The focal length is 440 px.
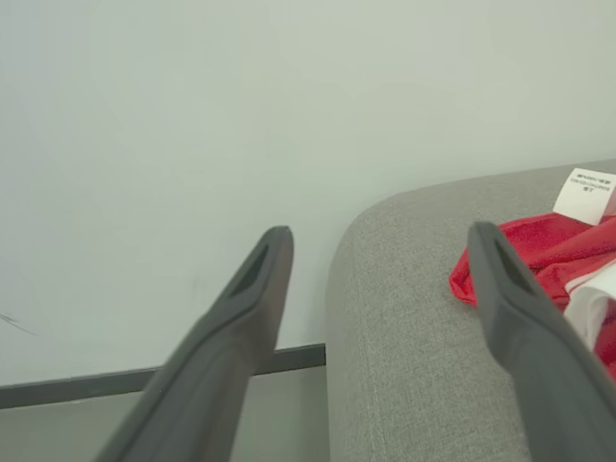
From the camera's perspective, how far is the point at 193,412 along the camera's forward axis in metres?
0.068

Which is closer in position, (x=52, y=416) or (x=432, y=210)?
(x=432, y=210)

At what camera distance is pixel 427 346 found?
26.1cm

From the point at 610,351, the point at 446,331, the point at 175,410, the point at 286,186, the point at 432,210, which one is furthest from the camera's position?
the point at 286,186

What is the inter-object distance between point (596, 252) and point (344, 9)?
0.965 ft

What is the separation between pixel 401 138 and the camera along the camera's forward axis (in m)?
0.455

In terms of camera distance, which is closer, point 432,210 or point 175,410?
point 175,410

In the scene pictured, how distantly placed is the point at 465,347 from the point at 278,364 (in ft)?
1.551

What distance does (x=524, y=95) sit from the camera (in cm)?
42.4

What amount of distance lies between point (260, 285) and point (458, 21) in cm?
38.7

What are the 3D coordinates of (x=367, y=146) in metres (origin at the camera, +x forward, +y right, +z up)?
(0.461, 0.064, 0.090)

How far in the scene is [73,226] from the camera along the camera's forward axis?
0.530m

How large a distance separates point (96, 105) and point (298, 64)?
0.655ft

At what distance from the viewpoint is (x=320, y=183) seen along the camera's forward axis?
490mm

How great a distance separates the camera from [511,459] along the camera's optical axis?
194mm

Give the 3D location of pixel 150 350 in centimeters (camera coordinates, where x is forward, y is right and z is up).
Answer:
(65.6, -22.0, -16.9)

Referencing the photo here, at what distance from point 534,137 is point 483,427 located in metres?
0.349

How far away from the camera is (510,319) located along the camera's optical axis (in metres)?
0.076

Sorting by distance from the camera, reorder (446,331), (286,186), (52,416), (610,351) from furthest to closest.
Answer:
1. (52,416)
2. (286,186)
3. (446,331)
4. (610,351)

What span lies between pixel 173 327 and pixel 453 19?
0.514m

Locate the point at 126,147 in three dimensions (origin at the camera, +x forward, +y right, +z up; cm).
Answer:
(46.9, -18.3, 8.6)

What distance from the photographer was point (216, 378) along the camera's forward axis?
0.073m

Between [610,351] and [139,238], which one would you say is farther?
[139,238]
